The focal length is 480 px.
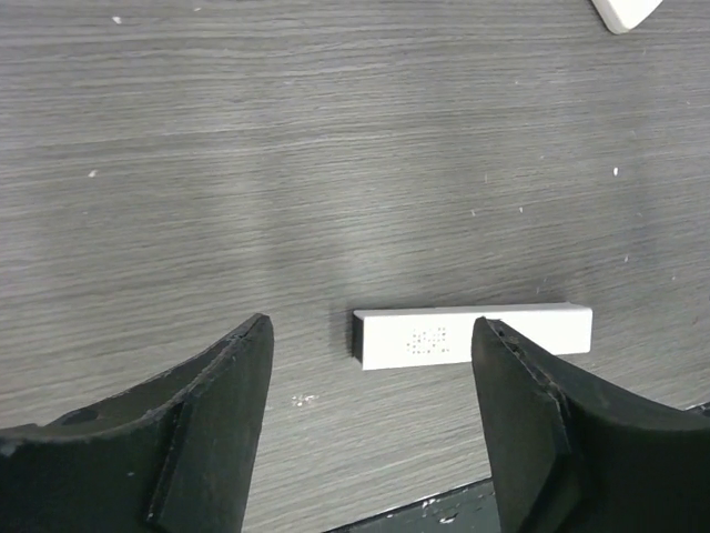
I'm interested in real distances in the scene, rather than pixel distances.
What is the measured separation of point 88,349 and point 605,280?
12.49 inches

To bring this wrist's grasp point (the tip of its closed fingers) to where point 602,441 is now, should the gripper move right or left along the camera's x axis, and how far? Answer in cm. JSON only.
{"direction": "right", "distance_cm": 2.6}

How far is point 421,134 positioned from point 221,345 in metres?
0.199

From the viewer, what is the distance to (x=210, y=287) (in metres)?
0.255

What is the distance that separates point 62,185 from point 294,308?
125 millimetres

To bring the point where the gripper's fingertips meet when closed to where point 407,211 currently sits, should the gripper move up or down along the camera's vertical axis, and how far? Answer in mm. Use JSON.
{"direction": "up", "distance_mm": 51}

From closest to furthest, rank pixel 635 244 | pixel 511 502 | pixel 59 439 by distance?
pixel 59 439
pixel 511 502
pixel 635 244

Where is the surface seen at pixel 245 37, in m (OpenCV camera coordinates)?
(-0.055, -0.117, 0.248)

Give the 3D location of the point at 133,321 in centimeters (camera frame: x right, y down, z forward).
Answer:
(-11.0, 2.7, 24.6)

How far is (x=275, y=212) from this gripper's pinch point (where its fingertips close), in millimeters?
130

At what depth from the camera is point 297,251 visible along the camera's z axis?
265 mm

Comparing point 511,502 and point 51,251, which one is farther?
point 51,251

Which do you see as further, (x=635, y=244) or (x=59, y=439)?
(x=635, y=244)

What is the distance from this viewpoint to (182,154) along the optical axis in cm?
24.6

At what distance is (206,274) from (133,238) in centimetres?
3.9

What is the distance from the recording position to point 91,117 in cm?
23.4

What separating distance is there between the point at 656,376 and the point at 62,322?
386mm

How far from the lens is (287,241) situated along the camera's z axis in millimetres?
263

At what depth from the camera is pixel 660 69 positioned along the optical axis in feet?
1.053

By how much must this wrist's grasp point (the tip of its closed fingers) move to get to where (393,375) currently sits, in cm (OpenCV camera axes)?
(1.6, 4.7, 13.7)

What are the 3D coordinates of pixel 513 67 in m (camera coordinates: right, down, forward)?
(0.098, -0.124, 0.290)

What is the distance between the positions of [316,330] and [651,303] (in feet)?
0.816

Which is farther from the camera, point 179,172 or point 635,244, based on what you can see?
point 635,244

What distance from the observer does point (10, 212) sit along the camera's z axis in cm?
22.9

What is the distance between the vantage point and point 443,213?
0.938 feet

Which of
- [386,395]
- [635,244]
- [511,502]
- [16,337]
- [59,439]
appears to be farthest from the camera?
[635,244]

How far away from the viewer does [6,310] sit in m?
0.232
